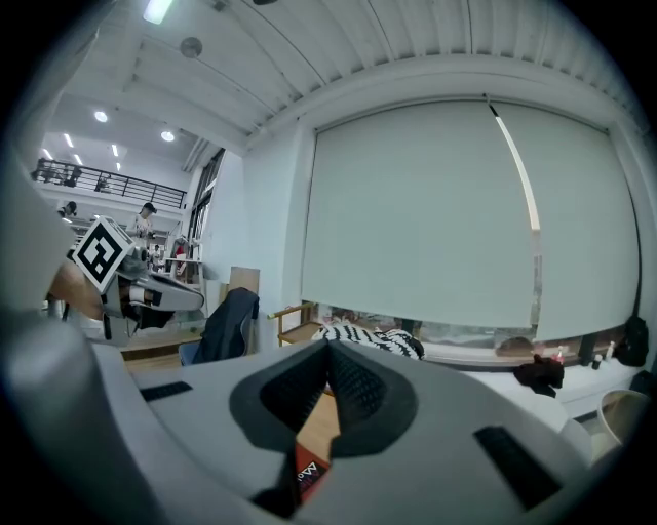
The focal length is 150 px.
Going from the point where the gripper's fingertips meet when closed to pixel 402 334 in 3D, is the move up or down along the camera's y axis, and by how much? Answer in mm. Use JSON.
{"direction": "down", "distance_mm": 266}

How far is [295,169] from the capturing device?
1.223 metres

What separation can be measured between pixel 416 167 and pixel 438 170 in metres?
0.157

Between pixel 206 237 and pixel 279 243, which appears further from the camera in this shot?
pixel 206 237

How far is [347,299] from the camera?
1115 millimetres

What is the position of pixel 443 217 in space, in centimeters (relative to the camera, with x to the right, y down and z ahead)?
(68.9, -28.7, 81.2)

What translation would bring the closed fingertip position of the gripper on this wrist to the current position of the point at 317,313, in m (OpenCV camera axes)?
(-0.144, 0.452, 1.431)

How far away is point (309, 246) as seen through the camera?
1322 mm

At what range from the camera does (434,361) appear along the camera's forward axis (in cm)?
85.6

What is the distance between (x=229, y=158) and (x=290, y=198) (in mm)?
2309

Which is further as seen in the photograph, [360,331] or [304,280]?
[304,280]

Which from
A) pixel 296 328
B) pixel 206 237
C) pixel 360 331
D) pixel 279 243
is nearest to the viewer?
pixel 360 331

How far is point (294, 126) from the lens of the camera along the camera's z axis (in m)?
1.323

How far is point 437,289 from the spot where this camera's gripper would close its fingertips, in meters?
0.961

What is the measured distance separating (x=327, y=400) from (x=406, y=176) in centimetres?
138.3

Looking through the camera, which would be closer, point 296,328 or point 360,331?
point 360,331

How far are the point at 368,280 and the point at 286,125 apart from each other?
1.912 m

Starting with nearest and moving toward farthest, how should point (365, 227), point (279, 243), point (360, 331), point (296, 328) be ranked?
1. point (360, 331)
2. point (296, 328)
3. point (365, 227)
4. point (279, 243)

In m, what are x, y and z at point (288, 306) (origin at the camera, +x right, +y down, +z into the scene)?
(-0.365, 0.352, 1.244)

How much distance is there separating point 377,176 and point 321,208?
520 mm

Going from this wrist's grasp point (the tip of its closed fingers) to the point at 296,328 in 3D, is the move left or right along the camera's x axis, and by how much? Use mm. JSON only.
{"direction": "left", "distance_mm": 212}

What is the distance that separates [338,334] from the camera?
0.665m

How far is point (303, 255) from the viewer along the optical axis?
1348 mm

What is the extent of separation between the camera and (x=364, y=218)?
1.079 m

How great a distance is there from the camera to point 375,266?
3.367ft

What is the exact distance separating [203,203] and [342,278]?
4.850 metres

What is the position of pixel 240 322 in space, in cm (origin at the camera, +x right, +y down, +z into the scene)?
(-56.0, 35.6, 82.8)
